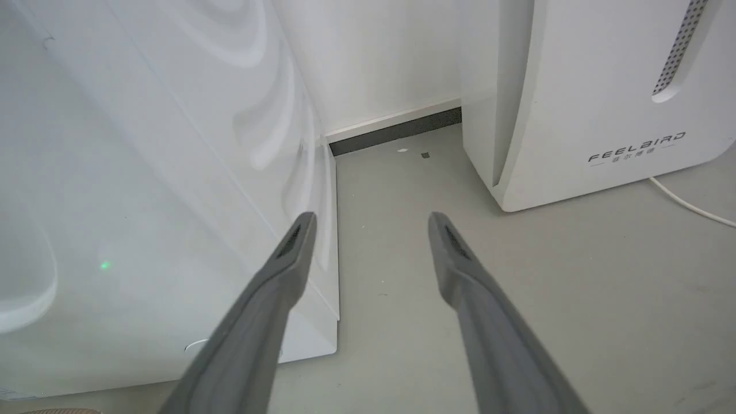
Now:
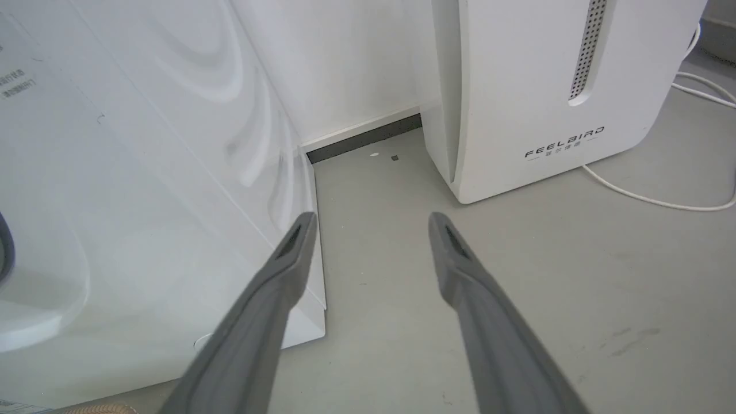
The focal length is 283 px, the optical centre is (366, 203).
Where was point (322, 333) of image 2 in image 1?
[333, 349]
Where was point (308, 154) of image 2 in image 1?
[331, 145]
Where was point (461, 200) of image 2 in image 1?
[504, 207]
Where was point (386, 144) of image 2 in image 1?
[417, 140]
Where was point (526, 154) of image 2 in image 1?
[591, 158]
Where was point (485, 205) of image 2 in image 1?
[531, 215]
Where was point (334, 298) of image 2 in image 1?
[350, 308]
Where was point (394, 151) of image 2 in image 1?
[426, 148]
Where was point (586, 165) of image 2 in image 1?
[655, 178]
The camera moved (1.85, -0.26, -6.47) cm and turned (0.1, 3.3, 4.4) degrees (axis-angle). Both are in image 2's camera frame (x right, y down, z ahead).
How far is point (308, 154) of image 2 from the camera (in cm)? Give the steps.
Match in image 1: (331, 145)
Lens distortion: small
Without the rotation = (331, 145) rotated by (-0.1, -3.3, -4.4) degrees = (310, 148)
Parallax in y = 148 - 154 = -6 px, too small to triangulate
Depth by eye ≈ 81.3 cm
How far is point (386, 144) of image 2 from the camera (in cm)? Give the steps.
Match in image 1: (417, 140)
Lens distortion: small
Without the rotation = (417, 140) rotated by (-0.1, -3.3, -4.4) degrees = (395, 138)
Parallax in x = 395 - 386 = 9 px, too small to triangulate
Depth by eye ≈ 79.9 cm
